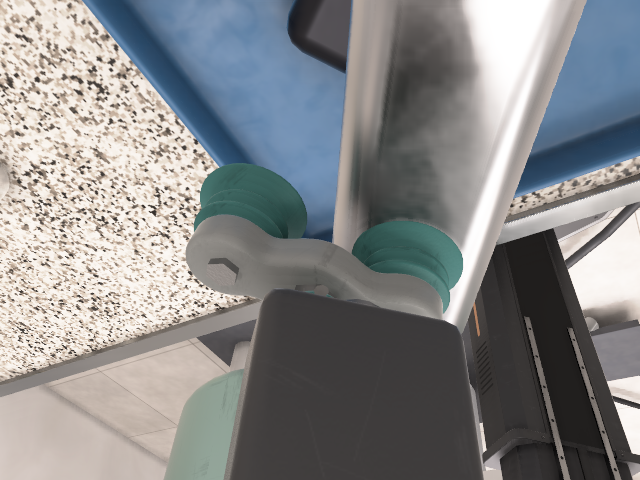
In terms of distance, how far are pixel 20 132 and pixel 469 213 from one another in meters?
0.527

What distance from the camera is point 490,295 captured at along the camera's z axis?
1.010 meters

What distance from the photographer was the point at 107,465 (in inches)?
113.81

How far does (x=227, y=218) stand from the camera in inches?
5.23

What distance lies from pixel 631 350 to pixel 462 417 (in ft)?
7.150

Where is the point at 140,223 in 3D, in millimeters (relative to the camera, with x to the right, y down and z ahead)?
(-207, -19, 597)

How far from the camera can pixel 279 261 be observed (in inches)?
5.11

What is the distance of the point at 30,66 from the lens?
1.550 ft

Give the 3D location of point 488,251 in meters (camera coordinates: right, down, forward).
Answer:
(0.049, 0.003, 0.150)

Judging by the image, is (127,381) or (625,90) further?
(127,381)

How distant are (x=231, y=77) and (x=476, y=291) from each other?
0.352 meters

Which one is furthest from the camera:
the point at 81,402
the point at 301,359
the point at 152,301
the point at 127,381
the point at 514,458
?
the point at 81,402

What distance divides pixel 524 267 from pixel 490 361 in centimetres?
25.4

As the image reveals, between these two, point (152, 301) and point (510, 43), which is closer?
point (510, 43)

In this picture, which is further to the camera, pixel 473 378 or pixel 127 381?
pixel 127 381

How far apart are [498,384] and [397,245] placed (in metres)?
0.821

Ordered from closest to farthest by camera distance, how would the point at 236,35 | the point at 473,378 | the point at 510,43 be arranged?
the point at 510,43
the point at 236,35
the point at 473,378

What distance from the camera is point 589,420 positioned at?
844 mm

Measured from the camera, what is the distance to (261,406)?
0.064 m

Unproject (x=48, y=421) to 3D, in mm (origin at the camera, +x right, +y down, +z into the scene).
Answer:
(-1404, 938, 2676)

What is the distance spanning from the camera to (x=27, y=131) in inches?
20.58

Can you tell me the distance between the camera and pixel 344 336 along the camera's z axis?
7.3 centimetres

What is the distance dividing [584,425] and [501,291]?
274mm
